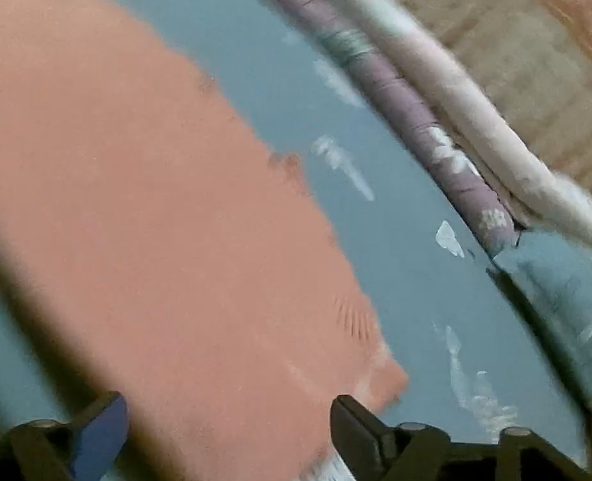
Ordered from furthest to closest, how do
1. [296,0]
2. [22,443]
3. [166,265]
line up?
[296,0]
[166,265]
[22,443]

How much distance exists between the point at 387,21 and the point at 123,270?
1.01m

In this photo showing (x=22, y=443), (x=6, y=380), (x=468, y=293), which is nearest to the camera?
(x=22, y=443)

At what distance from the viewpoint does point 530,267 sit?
34.96 inches

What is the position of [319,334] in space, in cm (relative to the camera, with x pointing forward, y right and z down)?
(33.5, 1.7, 6.6)

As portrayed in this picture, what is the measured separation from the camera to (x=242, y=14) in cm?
81.4

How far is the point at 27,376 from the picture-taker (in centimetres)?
16.9

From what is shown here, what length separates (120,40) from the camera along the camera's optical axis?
40.1cm

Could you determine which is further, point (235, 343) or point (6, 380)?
point (235, 343)

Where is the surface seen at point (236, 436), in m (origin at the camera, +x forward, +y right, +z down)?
(0.227, -0.029, 0.099)

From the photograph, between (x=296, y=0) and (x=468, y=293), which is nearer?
(x=468, y=293)

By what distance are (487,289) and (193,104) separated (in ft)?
2.11

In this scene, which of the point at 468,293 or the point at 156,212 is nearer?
the point at 156,212

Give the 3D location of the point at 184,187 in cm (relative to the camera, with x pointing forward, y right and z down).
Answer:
(32.7, -7.7, -3.8)

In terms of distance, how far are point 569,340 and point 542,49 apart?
2008 mm

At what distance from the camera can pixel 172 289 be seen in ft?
0.84

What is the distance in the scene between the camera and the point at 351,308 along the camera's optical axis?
386mm

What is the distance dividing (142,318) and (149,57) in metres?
0.29

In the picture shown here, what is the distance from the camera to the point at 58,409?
171mm

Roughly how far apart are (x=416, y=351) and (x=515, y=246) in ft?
2.15

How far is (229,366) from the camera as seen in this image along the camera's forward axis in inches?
9.96

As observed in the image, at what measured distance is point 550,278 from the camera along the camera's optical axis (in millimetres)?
873

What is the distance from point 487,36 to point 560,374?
205.2 cm
